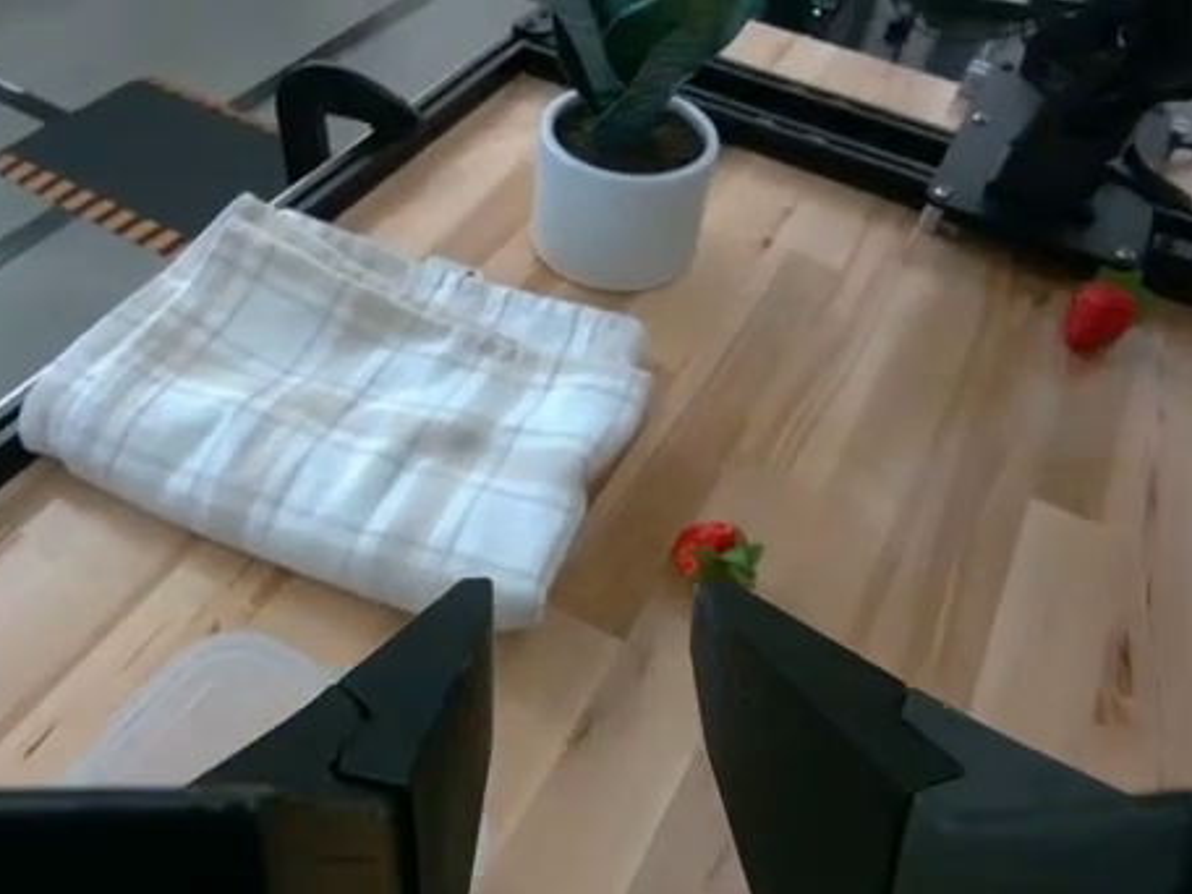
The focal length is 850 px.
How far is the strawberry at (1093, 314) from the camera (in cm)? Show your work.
True span ~ 3.4 cm
Edges: (1074, 295), (1118, 339)
Span in pixels = sqrt((1118 - 1074)**2 + (339 - 295)**2) = 62 px
Depth = focal length * true span / span in pixels = 850 * 3.4 / 62 = 46.6 cm
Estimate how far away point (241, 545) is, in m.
0.353
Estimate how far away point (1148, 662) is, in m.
0.355
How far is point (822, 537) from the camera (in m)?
0.389
